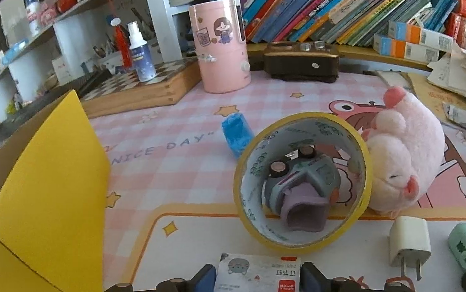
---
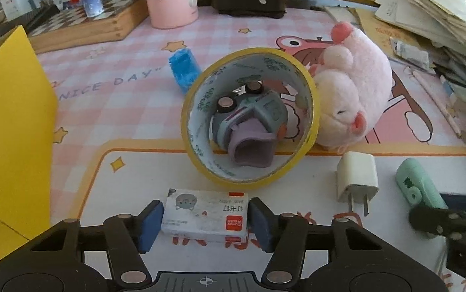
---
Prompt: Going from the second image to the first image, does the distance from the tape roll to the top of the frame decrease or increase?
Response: Increase

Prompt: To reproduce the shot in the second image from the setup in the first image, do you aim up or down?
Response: Down

